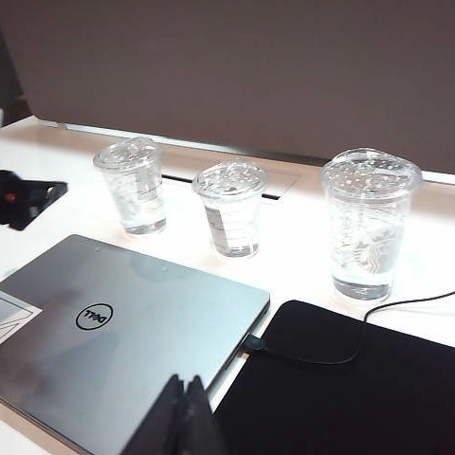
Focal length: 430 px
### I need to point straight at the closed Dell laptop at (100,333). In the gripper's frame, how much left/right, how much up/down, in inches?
Shift 5.1 inches left and 9.8 inches down.

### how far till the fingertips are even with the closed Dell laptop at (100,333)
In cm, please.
26.1 centimeters in the pointing direction.

